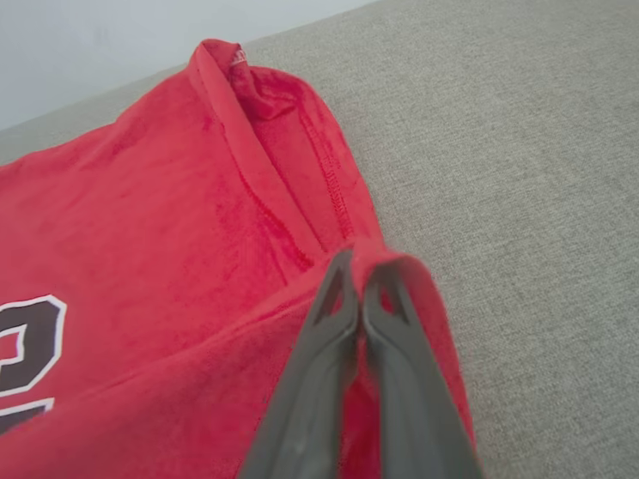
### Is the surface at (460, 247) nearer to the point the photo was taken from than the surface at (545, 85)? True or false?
true

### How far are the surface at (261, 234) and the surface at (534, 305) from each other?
approx. 11.2 centimeters

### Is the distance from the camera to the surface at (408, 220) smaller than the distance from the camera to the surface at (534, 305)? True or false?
false

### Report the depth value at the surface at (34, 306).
approx. 20.3 centimeters

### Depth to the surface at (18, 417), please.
approx. 16.8 centimeters

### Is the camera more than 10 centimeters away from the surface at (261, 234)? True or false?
true

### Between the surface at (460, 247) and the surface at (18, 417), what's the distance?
approx. 18.0 centimeters

